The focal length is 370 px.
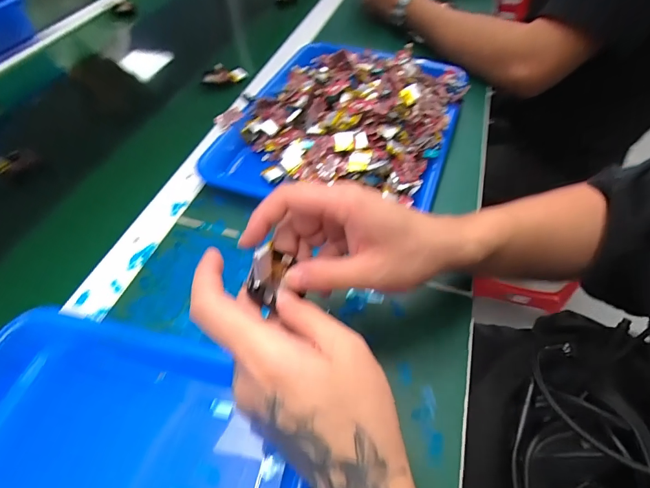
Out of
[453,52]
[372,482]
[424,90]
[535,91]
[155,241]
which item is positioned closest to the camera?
[372,482]

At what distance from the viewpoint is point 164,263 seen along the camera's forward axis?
13.77 inches

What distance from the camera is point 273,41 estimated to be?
1048 millimetres

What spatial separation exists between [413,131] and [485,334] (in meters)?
0.275

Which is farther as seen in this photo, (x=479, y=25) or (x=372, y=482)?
(x=479, y=25)

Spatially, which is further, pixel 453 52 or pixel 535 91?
pixel 453 52

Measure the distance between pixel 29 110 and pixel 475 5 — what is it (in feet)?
3.236

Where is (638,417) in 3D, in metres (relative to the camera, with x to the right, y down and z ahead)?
(0.244, 0.135, 0.289)

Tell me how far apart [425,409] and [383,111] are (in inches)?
11.81

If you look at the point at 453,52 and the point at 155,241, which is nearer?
the point at 155,241

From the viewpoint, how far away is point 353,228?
0.238 meters

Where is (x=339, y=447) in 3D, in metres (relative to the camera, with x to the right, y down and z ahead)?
(0.006, 0.094, 0.171)

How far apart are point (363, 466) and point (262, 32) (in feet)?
3.687

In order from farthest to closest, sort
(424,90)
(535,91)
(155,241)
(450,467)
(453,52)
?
1. (453,52)
2. (535,91)
3. (424,90)
4. (155,241)
5. (450,467)

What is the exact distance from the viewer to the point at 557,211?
1.047 feet

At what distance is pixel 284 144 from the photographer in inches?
17.01

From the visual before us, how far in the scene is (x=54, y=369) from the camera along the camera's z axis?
27.5cm

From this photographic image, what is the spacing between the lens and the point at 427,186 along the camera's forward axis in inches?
15.13

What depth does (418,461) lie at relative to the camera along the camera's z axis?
254 millimetres

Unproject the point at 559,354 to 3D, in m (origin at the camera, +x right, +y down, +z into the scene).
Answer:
(0.236, 0.111, 0.373)

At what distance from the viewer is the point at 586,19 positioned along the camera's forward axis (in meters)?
0.485

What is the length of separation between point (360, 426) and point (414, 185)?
10.36 inches

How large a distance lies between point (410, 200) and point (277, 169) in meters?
0.148
